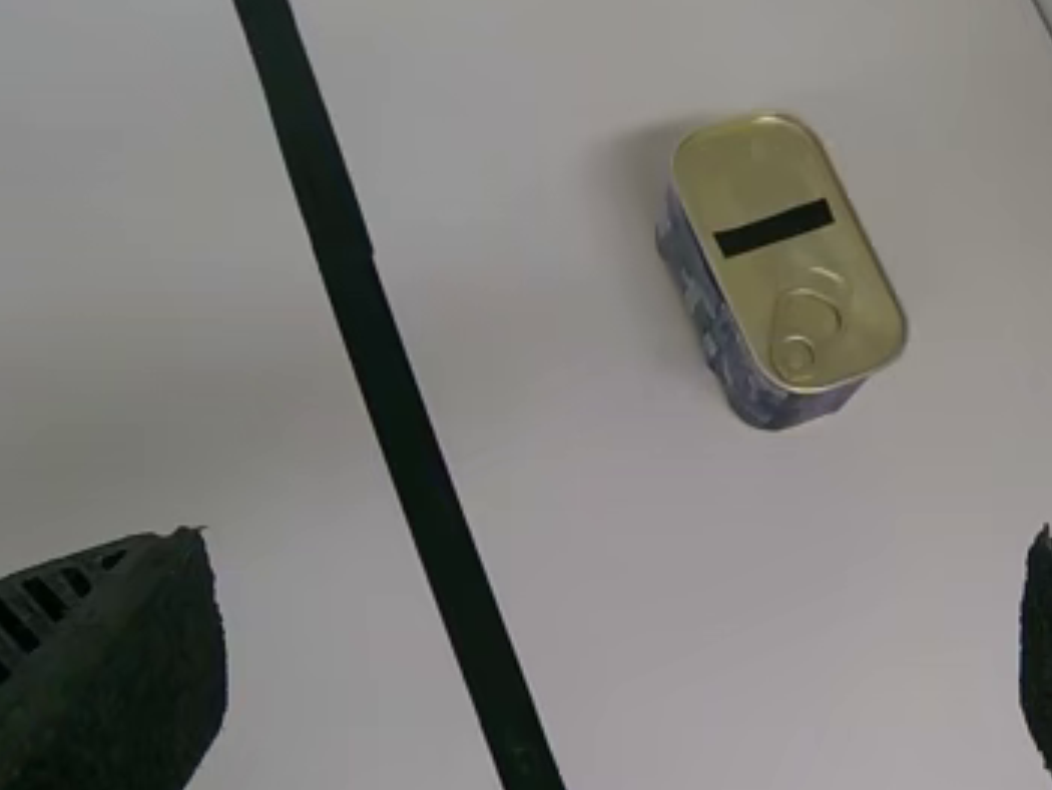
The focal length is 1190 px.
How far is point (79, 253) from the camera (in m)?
0.388
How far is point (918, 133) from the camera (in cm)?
47.5
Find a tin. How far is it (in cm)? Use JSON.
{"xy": [779, 262], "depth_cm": 39.2}
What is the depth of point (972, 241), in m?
0.465
